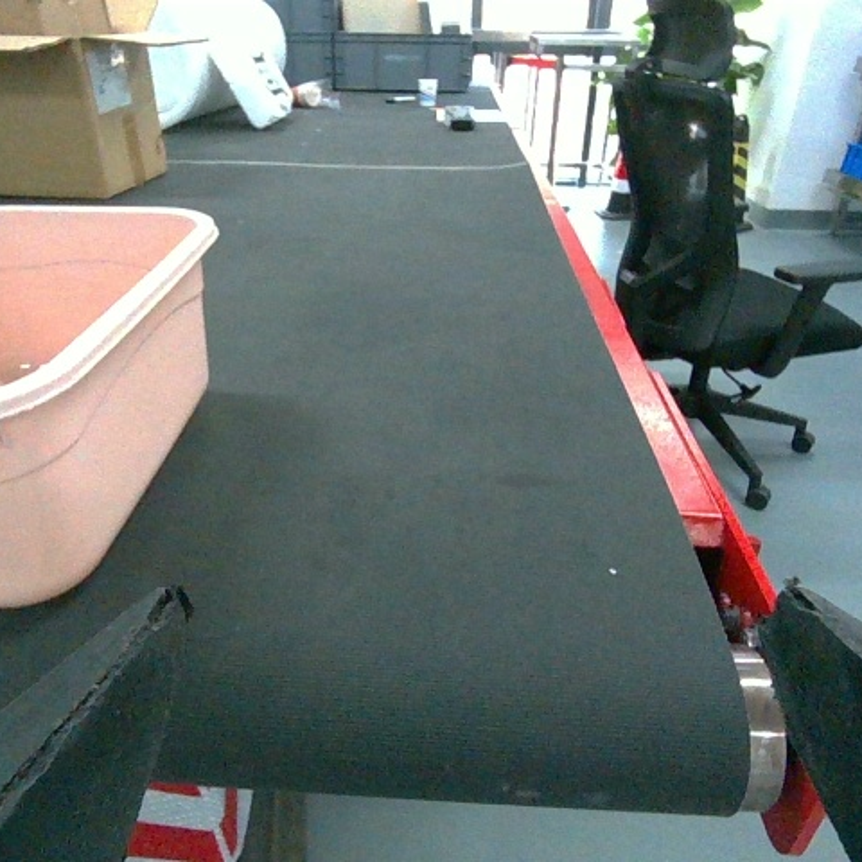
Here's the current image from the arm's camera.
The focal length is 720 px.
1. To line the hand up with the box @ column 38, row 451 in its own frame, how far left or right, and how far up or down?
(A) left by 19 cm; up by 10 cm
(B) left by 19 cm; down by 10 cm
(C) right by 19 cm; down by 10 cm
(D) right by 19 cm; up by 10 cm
B
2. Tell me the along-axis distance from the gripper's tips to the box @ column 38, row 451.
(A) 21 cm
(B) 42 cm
A
